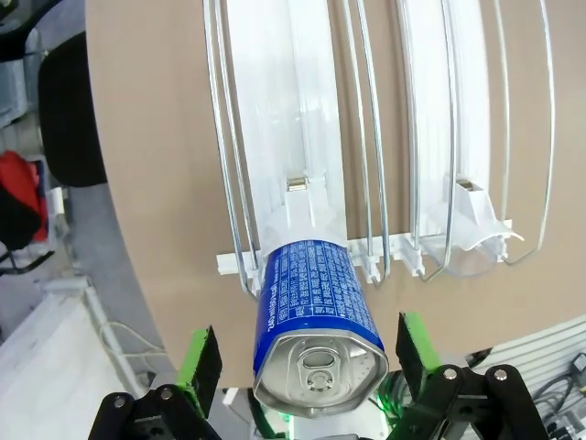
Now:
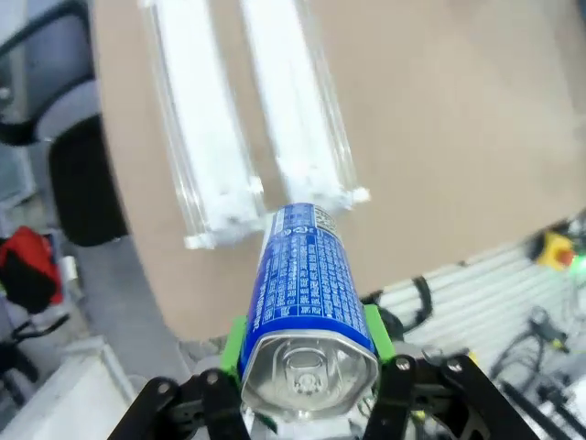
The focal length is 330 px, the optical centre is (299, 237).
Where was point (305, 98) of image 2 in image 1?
[472, 57]
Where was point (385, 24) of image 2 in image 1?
out of view
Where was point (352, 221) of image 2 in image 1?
[482, 265]
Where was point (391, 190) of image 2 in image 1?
[539, 230]
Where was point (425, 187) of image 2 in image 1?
[571, 233]
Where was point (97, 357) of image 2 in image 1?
[79, 298]
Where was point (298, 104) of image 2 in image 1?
[461, 65]
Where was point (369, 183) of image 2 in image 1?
[519, 216]
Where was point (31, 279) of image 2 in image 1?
[13, 212]
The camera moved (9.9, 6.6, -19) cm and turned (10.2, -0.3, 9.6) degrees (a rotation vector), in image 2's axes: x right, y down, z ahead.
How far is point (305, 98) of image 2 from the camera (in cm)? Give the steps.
Same point in image 1: (472, 57)
Lens distortion: too large to triangulate
Estimated depth ≈ 40.5 cm
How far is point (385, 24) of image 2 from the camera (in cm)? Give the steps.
Same point in image 1: out of view, so can't triangulate
Estimated depth ≈ 39.4 cm
